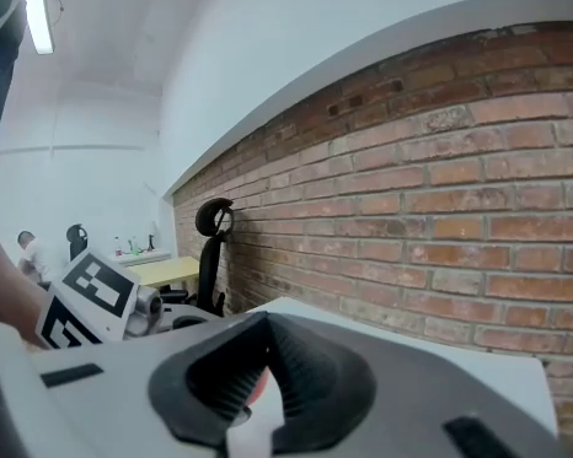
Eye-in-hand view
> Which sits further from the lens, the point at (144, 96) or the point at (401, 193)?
the point at (144, 96)
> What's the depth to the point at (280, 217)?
around 69.1 centimetres
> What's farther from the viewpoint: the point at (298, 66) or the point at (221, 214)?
the point at (221, 214)
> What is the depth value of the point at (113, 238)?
around 155.6 centimetres
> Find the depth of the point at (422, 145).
around 34.2 centimetres
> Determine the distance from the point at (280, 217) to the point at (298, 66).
around 48.5 centimetres
